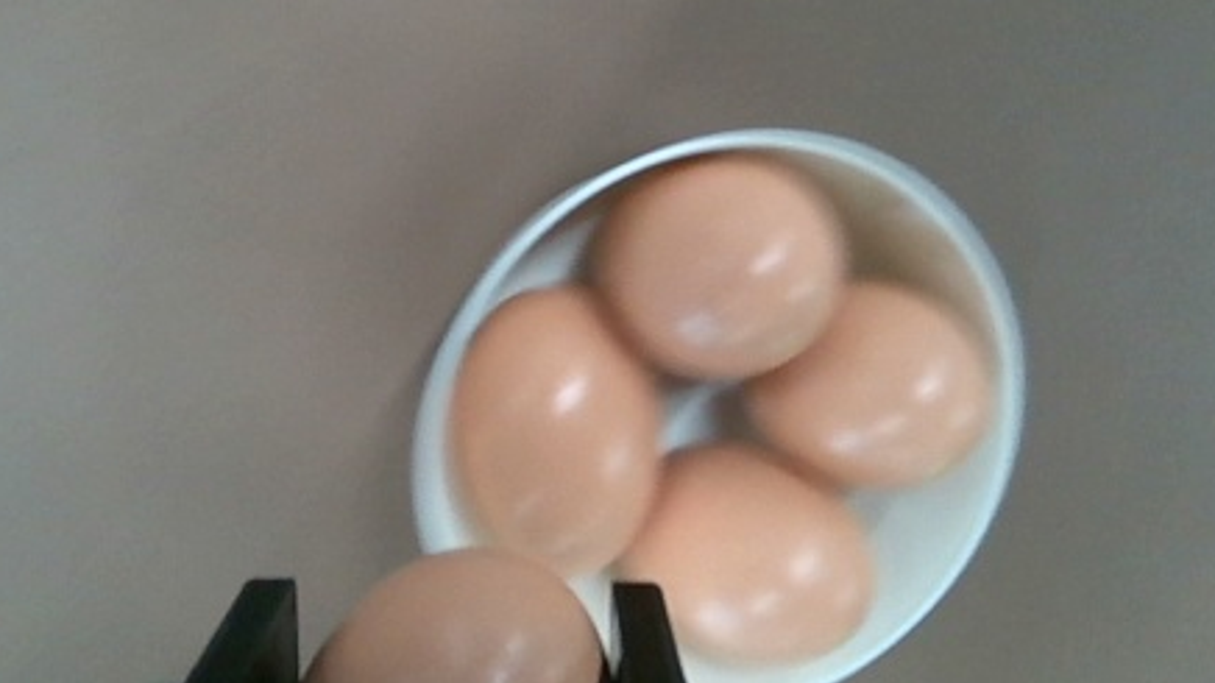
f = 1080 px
(1) What is the depth value of the brown egg seen at (884, 402)? No need to be exact.
Solution: 20 cm
(2) Ignore everything else; how wide is the brown egg seen at (884, 402)? No need to be exact.
Solution: 4 cm
(3) Q: distance between the brown egg seen at (884, 402) and the bowl seen at (907, 229)? No need to be exact.
Solution: 4 cm
